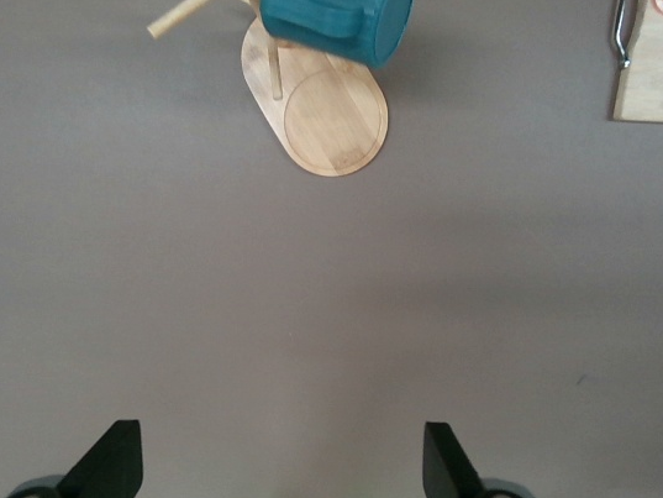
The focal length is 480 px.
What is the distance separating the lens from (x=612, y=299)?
25.88 inches

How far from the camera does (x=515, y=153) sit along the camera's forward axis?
2.035ft

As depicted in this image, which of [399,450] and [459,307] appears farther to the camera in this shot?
[399,450]

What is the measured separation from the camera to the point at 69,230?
2.091ft

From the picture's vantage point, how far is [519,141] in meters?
0.62

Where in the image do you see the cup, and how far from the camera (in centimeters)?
(340, 11), 34.0 centimeters

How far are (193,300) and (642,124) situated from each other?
2.047 feet

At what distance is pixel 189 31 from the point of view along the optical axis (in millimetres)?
590

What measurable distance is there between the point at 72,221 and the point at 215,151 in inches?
8.71

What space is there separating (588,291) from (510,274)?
10.9cm

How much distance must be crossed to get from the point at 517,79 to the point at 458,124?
0.09 meters

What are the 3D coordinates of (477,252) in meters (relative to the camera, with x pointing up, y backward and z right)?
(-0.005, -0.645, 0.193)

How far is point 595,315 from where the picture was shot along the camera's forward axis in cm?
66.2

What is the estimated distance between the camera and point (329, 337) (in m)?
0.67

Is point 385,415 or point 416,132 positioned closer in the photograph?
point 416,132

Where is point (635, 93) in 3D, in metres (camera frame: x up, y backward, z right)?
(0.186, -0.592, 0.363)

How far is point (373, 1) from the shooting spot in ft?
1.12

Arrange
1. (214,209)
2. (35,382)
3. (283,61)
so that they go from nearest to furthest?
(283,61) → (214,209) → (35,382)
